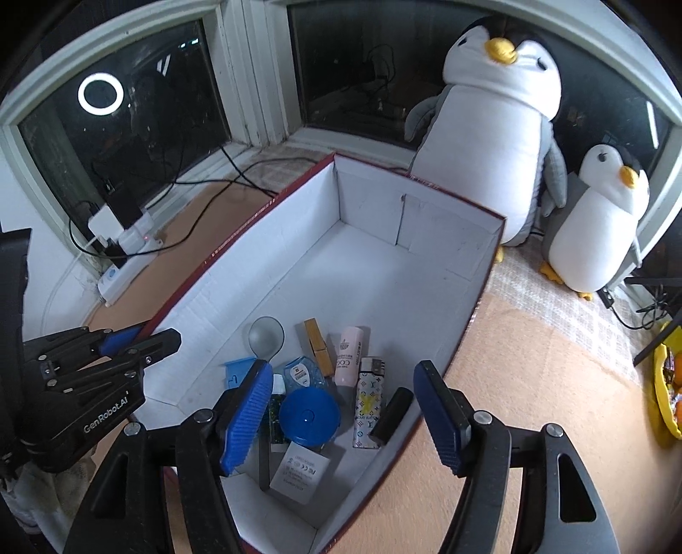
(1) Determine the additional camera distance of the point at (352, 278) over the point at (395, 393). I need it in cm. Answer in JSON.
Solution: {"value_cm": 7.5}
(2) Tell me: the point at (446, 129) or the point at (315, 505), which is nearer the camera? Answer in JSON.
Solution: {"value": "point at (315, 505)"}
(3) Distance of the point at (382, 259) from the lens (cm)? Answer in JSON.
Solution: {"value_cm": 30.5}
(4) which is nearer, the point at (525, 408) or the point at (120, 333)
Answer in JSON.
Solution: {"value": "point at (120, 333)"}
